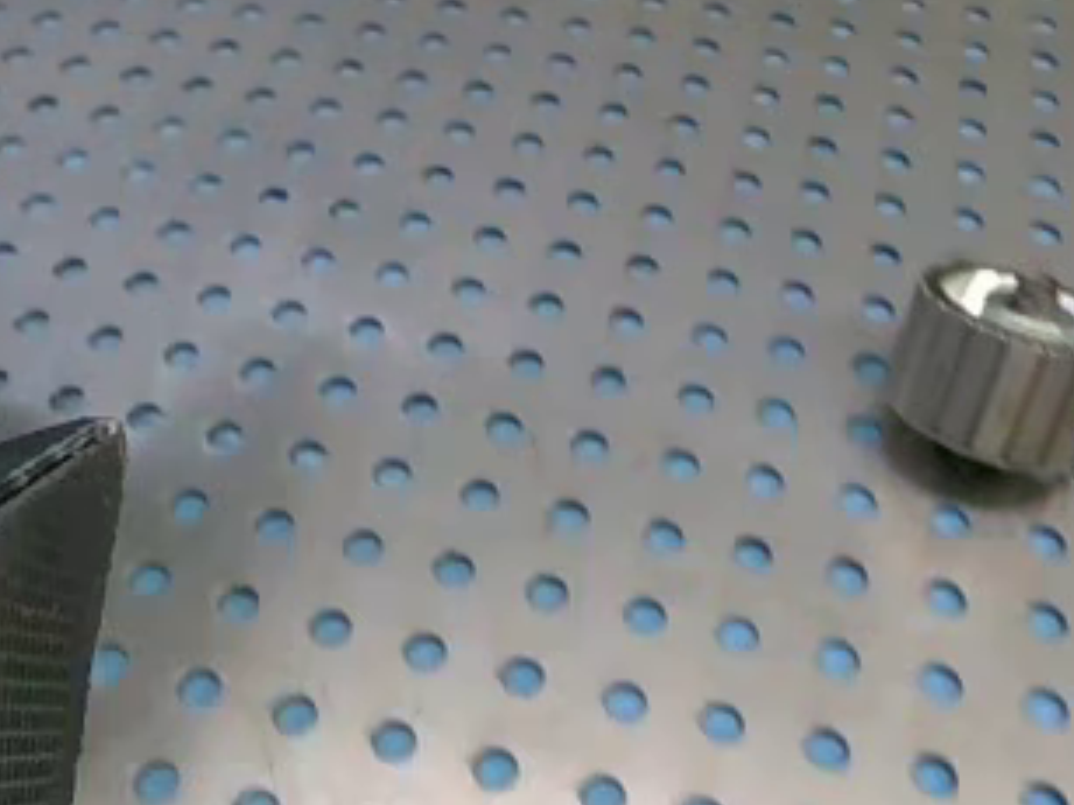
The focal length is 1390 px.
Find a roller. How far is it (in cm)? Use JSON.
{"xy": [1009, 358], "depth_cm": 21.7}
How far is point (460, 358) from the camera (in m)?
0.247
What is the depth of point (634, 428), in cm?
23.6
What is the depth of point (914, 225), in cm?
26.8
